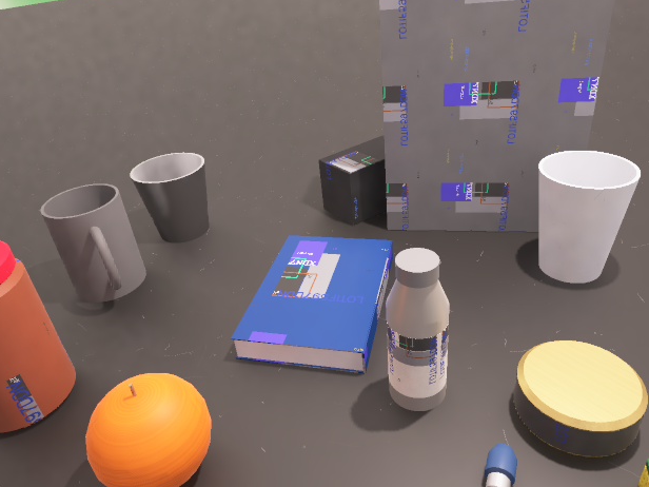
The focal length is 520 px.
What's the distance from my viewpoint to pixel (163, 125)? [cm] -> 107.0 cm.
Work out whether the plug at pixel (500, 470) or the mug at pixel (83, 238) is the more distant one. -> The mug.
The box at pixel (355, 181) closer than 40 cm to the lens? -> No.
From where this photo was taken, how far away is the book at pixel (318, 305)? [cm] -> 48.4 cm.
